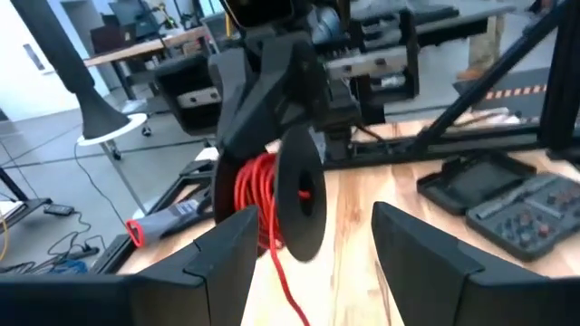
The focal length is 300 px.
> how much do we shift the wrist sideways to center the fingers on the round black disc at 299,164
Left 0.007m
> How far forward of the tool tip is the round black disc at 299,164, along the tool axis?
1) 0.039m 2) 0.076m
1)
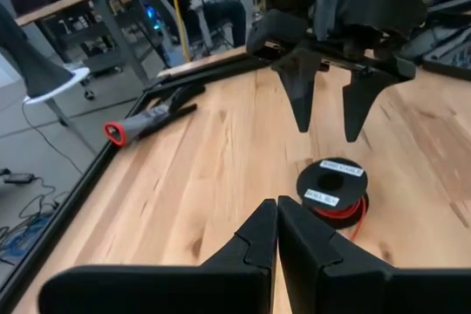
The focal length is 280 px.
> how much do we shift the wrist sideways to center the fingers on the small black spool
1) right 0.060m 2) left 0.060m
1)
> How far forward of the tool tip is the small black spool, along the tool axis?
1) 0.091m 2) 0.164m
2)
